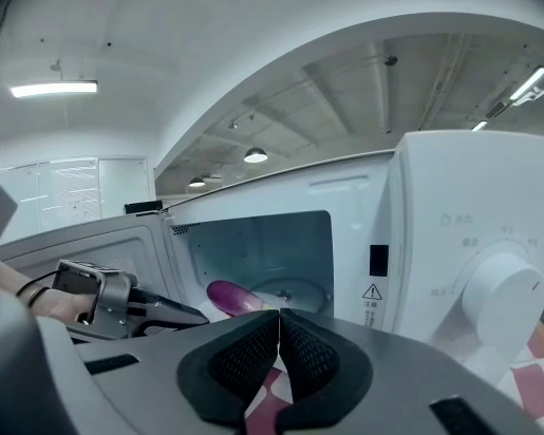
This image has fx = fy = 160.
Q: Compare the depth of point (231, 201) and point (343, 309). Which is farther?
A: Point (231, 201).
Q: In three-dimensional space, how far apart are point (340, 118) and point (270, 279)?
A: About 5.59 m.
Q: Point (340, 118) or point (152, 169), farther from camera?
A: Point (340, 118).
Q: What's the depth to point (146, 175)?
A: About 2.70 m.
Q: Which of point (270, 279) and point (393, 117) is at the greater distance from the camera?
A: Point (393, 117).
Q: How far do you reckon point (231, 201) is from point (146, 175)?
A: About 3.61 m.
